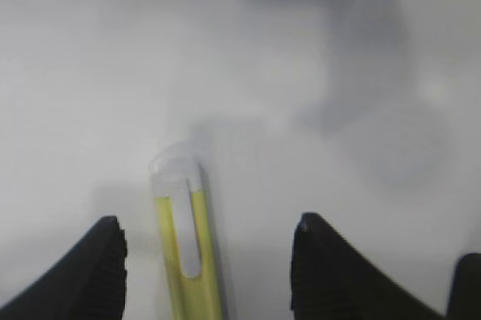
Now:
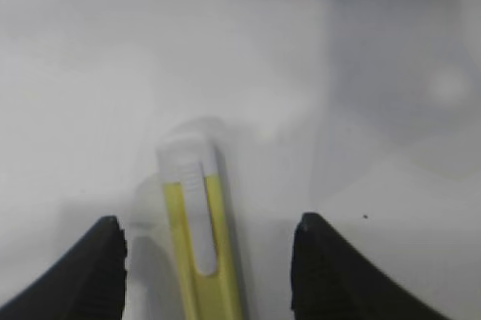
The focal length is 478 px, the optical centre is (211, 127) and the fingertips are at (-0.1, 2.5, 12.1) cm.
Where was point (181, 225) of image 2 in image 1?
[170, 234]
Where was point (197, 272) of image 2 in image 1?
[183, 275]
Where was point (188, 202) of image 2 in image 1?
[176, 214]
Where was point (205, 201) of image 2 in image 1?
[191, 214]
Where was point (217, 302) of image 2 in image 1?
[200, 304]
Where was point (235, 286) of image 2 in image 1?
[216, 289]
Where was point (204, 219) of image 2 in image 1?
[190, 228]
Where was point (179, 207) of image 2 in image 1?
[167, 218]
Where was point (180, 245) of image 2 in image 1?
[168, 252]
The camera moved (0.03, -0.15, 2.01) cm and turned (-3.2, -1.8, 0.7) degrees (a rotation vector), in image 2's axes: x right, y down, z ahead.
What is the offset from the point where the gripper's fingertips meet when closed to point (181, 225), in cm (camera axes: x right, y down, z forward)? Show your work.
In image 1: (170, 234)
Lens distortion: small
With the camera's turn undone = (170, 234) rotated by (3.2, 1.8, -0.7) degrees = (187, 206)
Disparity in y = 206 − 225 = -19 px
Pixels from centre = 206 − 127 = 79 px
Depth = (focal length × move down − pixels from centre × move ahead) ÷ disparity = (478 × (-0.15) − 79 × 2.01) ÷ (-19) = (-71.7 − 158.79) ÷ (-19) = -230.49 ÷ (-19) = 12.1 cm
Right of the camera = (x − centre x) × depth ÷ focal length = (181 − 211) × 12.1 ÷ 478 = -0.8 cm
Down from the camera = (y − centre y) × depth ÷ focal length = (225 − 127) × 12.1 ÷ 478 = 2.5 cm
From the fingertips = (right, down, depth) − fingertips = (-0.8, 2.5, 12.1) − (-0.1, 2.5, 12.1) = (-0.7, 0.0, 0.0) cm
Between the fingers? yes
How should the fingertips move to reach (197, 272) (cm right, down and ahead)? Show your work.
In image 1: (183, 275)
Lens distortion: small
With the camera's turn undone = (183, 275) rotated by (3.2, 1.8, -0.7) degrees = (200, 246)
Disparity in y = 246 − 272 = -26 px
Pixels from centre = 246 − 127 = 119 px
Depth = (focal length × move down − pixels from centre × move ahead) ÷ disparity = (478 × (-0.15) − 119 × 2.01) ÷ (-26) = (-71.7 − 239.19) ÷ (-26) = -310.89 ÷ (-26) = 12.0 cm
Right of the camera = (x − centre x) × depth ÷ focal length = (197 − 211) × 12.0 ÷ 478 = -0.4 cm
Down from the camera = (y − centre y) × depth ÷ focal length = (272 − 127) × 12.0 ÷ 478 = 3.6 cm
From the fingertips = (right, down, depth) − fingertips = (-0.4, 3.6, 12.0) − (-0.1, 2.5, 12.1) = (-0.3, 1.1, -0.1) cm
Between the fingers? yes
